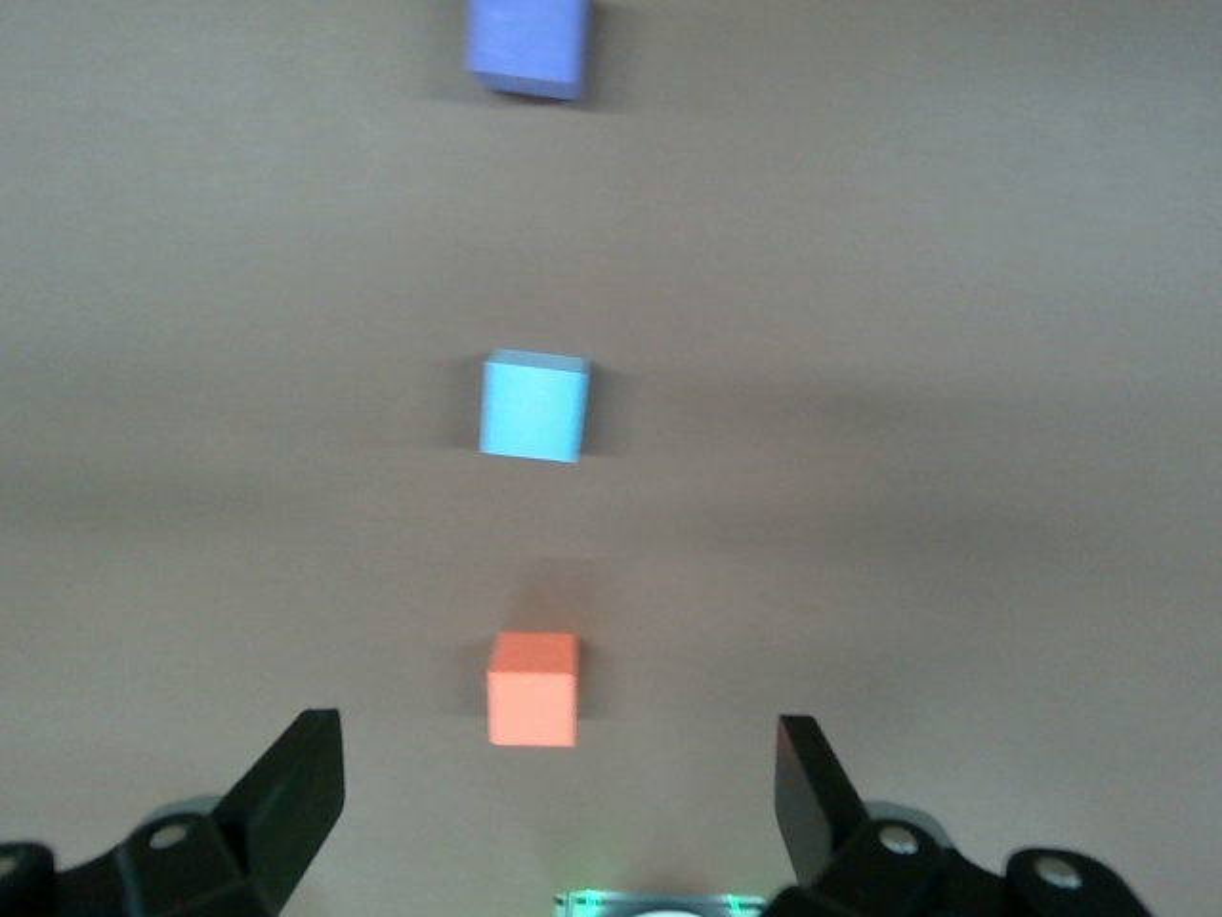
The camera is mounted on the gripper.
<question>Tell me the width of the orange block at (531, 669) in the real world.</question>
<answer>0.065 meters.</answer>
